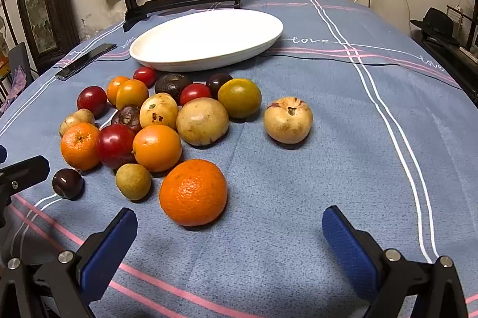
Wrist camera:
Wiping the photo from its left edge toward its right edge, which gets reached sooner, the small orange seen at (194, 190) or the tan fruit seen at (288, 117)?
the small orange
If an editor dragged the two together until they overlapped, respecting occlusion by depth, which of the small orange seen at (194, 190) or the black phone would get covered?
the black phone
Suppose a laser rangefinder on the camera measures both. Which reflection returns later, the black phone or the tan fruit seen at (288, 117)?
the black phone
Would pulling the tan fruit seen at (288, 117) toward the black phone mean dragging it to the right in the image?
no
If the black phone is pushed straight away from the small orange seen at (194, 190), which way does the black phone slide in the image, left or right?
left
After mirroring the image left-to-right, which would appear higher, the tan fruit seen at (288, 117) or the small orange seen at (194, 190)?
the tan fruit
